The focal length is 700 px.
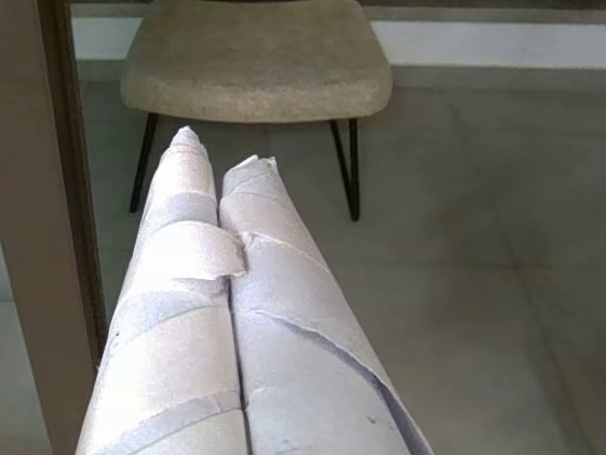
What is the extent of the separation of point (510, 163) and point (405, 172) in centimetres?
30.9

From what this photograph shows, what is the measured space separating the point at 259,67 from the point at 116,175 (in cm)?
55.7

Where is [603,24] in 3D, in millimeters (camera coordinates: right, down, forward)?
(913, -634, 2455)

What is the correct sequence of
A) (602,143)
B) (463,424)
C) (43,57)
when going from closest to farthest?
1. (43,57)
2. (463,424)
3. (602,143)

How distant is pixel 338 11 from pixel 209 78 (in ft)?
1.66

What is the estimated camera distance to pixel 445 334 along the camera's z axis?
1.70 meters

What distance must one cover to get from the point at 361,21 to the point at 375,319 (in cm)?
80.5

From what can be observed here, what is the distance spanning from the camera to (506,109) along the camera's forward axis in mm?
2443

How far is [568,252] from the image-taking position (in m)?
1.96

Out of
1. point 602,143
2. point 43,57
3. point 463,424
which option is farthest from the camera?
point 602,143

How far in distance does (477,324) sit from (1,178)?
4.240 feet

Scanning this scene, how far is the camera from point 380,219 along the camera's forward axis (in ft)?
6.51

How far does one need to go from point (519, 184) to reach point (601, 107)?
0.54 metres

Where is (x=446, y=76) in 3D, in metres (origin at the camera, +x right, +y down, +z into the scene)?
(0.465, -0.509, 2.547)

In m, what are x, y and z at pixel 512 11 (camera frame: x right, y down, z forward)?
(0.634, -0.675, 2.403)

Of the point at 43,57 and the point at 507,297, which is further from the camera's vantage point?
the point at 507,297

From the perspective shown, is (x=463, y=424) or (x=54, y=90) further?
(x=463, y=424)

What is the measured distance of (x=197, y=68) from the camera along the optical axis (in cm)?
173.2

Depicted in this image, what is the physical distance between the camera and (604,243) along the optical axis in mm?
2000

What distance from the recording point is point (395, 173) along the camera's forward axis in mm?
2142

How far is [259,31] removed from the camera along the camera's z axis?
1.91m

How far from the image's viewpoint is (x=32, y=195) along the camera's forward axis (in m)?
0.70

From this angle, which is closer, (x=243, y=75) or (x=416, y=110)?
(x=243, y=75)
